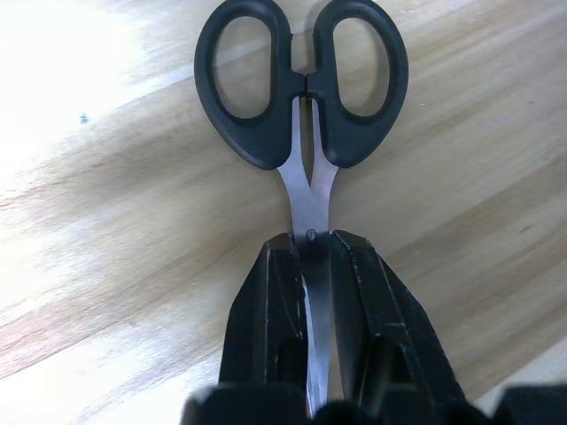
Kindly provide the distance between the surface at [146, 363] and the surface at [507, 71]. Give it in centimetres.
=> around 16 cm
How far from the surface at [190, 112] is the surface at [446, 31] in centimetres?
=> around 10 cm
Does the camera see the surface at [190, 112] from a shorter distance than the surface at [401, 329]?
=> no
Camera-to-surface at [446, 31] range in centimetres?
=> around 13 cm
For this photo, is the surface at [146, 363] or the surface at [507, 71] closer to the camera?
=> the surface at [146, 363]
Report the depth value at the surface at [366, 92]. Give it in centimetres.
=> around 12 cm
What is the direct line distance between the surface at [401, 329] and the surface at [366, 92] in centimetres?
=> around 9 cm
